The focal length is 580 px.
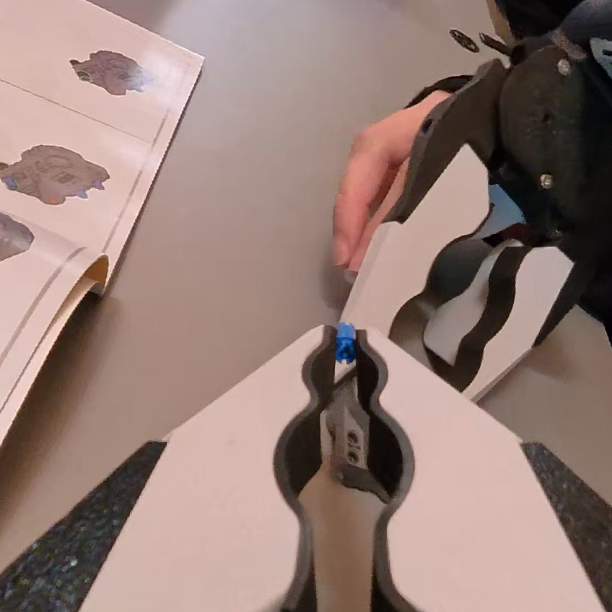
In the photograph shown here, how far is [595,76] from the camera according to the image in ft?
0.801

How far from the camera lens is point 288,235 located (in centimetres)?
29.6

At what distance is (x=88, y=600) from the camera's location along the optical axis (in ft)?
0.223

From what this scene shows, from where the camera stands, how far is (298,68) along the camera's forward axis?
1.377 feet

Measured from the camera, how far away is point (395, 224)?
8.56 inches
